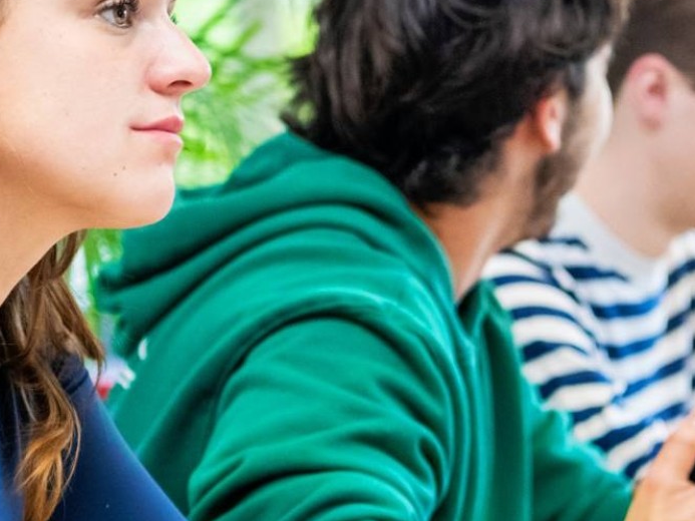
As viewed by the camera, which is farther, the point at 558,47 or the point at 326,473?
the point at 558,47

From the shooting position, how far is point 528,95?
1664mm

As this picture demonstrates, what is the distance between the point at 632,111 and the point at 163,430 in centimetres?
104

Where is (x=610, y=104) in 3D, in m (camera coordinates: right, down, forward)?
(0.27, -0.16, 1.89)

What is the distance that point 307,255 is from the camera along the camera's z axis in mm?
1455

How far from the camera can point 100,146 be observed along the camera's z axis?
3.32ft

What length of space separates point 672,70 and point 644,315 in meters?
0.30

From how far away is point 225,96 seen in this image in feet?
6.56

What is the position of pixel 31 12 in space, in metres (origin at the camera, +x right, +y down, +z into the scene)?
(-0.18, -0.14, 1.00)

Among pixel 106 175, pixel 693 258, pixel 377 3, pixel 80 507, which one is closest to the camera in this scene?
pixel 106 175

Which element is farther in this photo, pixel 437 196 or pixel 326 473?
pixel 437 196

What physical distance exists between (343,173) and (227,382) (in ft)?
0.84

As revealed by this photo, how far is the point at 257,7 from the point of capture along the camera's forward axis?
2.98m

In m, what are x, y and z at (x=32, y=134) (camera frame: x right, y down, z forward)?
(-0.18, -0.07, 1.01)

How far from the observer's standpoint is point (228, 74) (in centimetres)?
202

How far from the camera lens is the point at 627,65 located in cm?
230

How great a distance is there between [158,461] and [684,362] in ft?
3.49

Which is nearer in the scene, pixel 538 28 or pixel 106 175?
pixel 106 175

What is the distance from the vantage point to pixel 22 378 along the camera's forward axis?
3.81 ft

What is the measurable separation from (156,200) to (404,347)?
367mm

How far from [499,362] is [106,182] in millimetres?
755

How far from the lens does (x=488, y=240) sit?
1.70 metres

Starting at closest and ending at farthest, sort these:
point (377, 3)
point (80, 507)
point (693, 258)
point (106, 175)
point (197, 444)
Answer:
point (106, 175) < point (80, 507) < point (197, 444) < point (377, 3) < point (693, 258)
